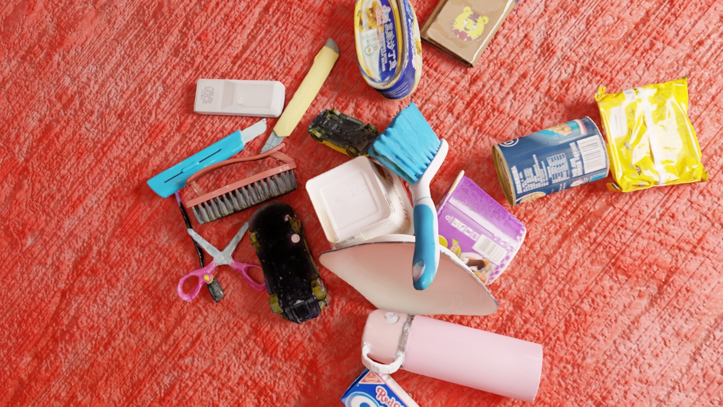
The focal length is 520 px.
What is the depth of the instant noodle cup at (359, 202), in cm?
60.9
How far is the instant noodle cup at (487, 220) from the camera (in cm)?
59.5
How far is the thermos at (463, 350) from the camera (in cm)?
58.8
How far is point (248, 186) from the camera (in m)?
0.642
